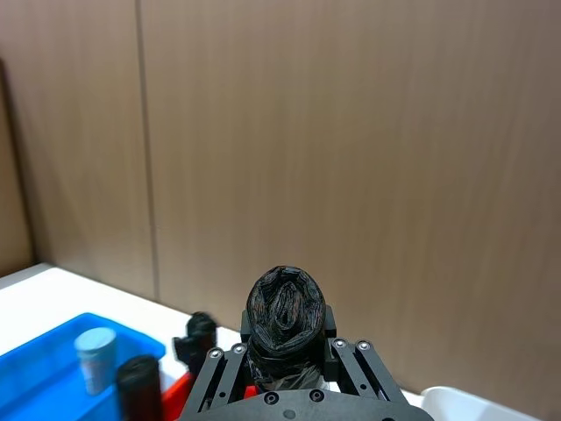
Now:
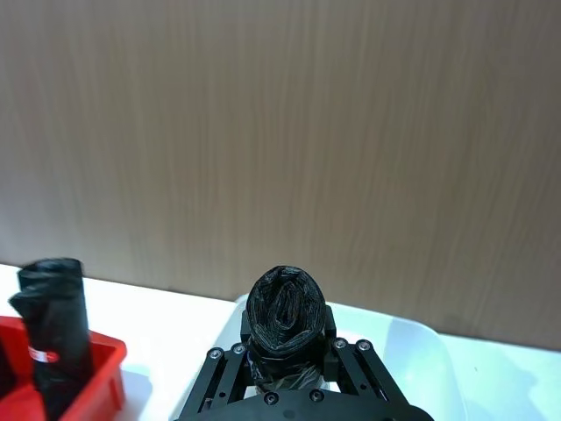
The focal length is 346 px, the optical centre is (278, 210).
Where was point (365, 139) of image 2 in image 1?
[548, 254]
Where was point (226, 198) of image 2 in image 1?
[396, 289]
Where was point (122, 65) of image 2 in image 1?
[324, 175]
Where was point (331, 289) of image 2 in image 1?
[495, 392]
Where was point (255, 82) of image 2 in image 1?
[441, 196]
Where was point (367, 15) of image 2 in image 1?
[560, 151]
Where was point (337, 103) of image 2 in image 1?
[520, 221]
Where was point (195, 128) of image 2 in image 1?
[378, 228]
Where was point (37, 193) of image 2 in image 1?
[229, 263]
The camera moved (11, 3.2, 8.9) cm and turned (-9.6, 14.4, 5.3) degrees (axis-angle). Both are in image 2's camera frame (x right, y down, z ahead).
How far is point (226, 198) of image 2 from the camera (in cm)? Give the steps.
In image 1: (396, 289)
Lens distortion: small
With the camera's turn undone = (396, 289) rotated by (9.6, -14.4, -5.3) degrees = (307, 221)
Disparity in x = 307 - 226 = 81 px
Pixels from centre = 307 - 278 = 29 px
Depth = (focal length · move right - pixels from centre · move ahead) / disparity = (346 · 11 - 29 · 8.9) / 81 = (3806 - 258.1) / 81 = 3547.9 / 81 = 43.8 cm
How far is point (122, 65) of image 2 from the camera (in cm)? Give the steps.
In image 1: (324, 175)
Lens distortion: small
With the camera's turn undone = (324, 175) rotated by (9.6, -14.4, -5.3) degrees = (230, 114)
Disparity in x = 230 - 122 = 108 px
Pixels from centre = 230 - 278 = -48 px
Depth = (focal length · move right - pixels from centre · move ahead) / disparity = (346 · 11 - (-48) · 8.9) / 108 = (3806 - (-427.2)) / 108 = 4233.2 / 108 = 39.2 cm
